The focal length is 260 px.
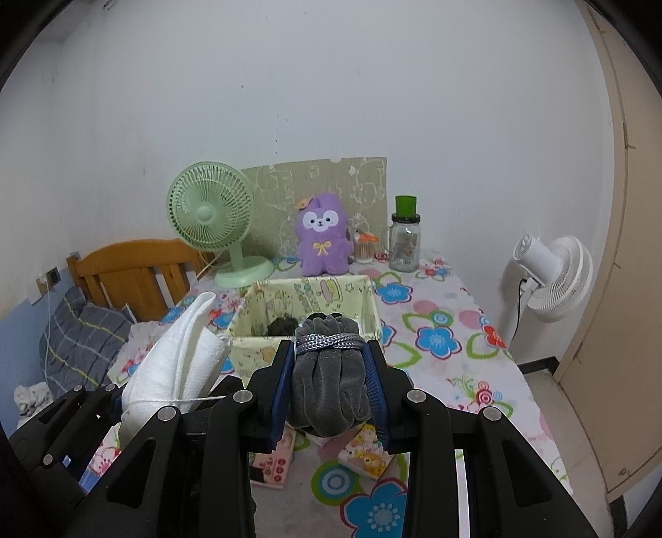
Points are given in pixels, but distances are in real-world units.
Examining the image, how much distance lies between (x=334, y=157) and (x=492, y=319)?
2.681 ft

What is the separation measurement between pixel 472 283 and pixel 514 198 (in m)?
0.329

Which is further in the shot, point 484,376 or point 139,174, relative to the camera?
point 139,174

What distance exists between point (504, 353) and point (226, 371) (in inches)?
17.99

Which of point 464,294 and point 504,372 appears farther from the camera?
point 464,294

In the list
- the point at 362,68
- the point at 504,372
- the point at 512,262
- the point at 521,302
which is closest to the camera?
the point at 504,372

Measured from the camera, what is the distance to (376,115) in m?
0.568

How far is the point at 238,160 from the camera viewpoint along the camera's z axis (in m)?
0.641

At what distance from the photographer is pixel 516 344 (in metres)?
0.935

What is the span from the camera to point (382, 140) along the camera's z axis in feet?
1.972

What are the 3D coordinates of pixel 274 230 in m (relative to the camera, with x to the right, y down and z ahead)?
(-0.165, -0.158, 0.742)

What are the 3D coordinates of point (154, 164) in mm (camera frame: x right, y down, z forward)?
(-581, -395, 634)

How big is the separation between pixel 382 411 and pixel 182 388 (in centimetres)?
7.0

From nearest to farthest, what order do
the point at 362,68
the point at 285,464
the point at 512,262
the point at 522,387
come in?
the point at 285,464 < the point at 522,387 < the point at 362,68 < the point at 512,262

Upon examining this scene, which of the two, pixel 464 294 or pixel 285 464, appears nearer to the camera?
pixel 285 464

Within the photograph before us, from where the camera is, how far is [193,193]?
1.545 feet

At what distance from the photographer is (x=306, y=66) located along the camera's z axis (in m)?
0.502

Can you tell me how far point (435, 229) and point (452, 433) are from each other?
736 millimetres

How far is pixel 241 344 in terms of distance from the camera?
0.287 meters

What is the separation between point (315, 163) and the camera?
2.115 feet

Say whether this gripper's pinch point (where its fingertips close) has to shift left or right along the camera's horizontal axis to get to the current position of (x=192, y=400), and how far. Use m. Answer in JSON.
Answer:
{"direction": "left", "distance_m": 0.050}

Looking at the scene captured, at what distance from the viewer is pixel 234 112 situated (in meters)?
0.570

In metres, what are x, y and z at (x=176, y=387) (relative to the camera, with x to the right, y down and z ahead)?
(-0.054, 0.037, 0.073)

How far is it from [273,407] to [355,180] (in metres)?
0.677

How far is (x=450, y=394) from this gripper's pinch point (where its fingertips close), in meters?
0.260

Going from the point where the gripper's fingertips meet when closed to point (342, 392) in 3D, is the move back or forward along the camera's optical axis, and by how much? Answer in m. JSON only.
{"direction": "back", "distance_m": 0.029}

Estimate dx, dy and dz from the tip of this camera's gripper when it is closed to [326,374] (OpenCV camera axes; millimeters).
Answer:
(-2, 2, -27)
